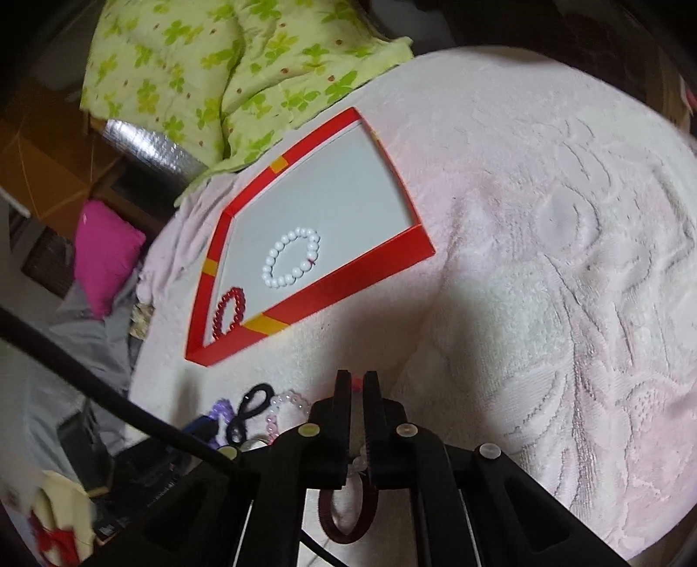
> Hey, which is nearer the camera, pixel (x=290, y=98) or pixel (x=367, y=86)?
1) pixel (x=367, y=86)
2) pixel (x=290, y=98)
1)
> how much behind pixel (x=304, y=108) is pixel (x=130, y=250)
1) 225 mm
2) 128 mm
2)
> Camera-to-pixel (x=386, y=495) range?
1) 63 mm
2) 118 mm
2)
